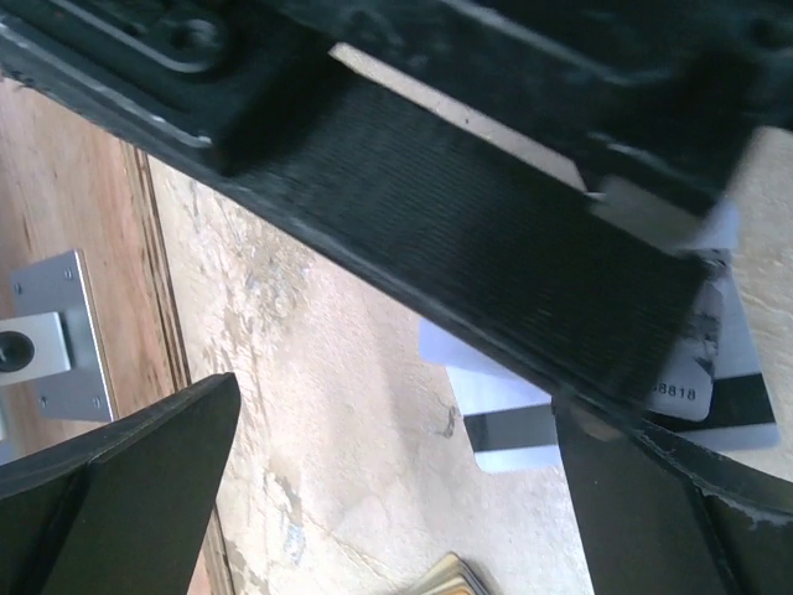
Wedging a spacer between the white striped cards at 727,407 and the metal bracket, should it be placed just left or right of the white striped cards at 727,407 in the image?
left
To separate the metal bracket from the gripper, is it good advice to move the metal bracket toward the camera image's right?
no
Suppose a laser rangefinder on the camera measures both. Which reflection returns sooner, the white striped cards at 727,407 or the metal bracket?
the white striped cards
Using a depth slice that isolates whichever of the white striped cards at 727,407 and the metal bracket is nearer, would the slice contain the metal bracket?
no
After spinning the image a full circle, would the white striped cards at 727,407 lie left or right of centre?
right
